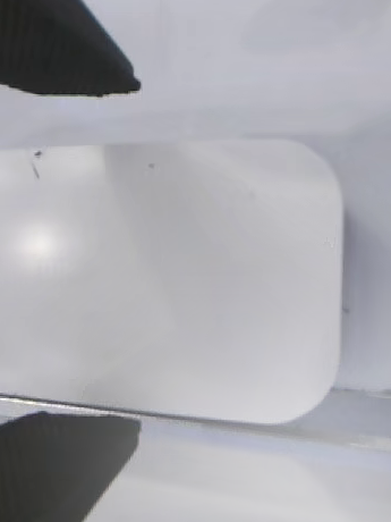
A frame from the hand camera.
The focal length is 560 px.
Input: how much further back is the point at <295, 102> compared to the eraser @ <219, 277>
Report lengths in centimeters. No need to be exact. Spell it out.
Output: Three centimetres
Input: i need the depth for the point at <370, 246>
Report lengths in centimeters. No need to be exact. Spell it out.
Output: Fourteen centimetres
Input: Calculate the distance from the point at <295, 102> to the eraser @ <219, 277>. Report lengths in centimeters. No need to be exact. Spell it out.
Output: Six centimetres
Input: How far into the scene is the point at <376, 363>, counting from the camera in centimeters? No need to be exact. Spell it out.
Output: Thirteen centimetres
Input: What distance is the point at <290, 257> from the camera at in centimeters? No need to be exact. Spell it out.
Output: Eleven centimetres
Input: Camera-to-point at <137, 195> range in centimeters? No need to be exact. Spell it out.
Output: Thirteen centimetres
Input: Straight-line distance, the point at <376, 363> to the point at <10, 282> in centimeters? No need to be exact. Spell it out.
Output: Nine centimetres
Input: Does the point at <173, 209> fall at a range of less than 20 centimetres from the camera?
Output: Yes
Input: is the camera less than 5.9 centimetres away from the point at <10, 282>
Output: No
